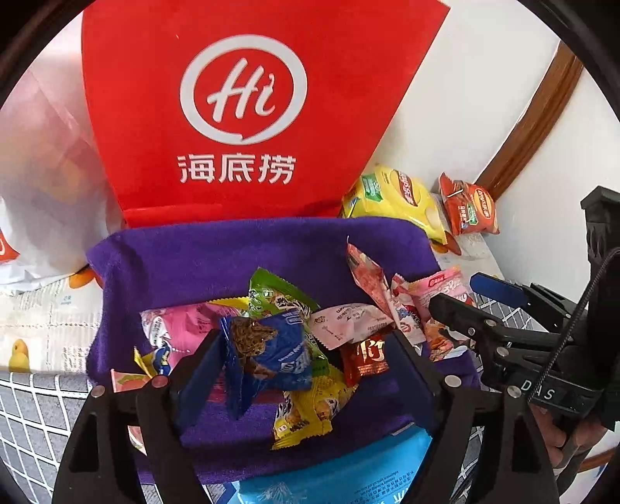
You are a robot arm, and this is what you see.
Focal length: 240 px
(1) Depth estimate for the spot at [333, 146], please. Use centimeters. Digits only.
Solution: 17.3
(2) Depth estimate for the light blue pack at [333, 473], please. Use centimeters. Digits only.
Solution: 10.8
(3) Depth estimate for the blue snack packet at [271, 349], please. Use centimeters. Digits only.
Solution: 12.2
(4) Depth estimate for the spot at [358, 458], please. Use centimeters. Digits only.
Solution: 12.1
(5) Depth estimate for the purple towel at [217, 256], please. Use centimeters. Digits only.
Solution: 21.2
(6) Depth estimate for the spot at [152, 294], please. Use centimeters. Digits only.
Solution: 18.0
